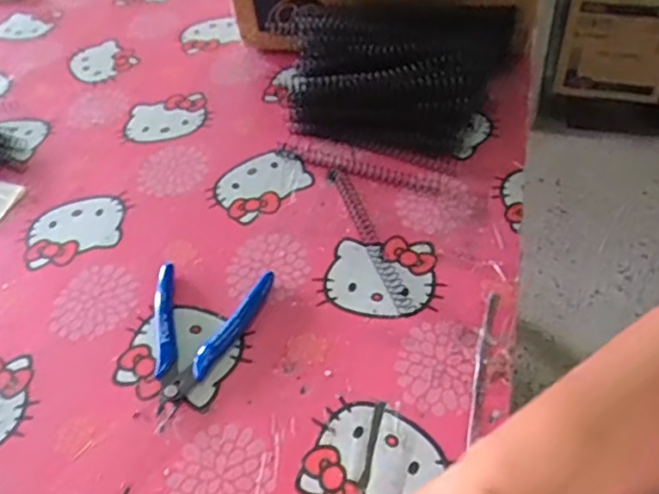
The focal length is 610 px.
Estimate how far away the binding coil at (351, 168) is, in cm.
52.4
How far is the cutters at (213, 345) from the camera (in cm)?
41.7
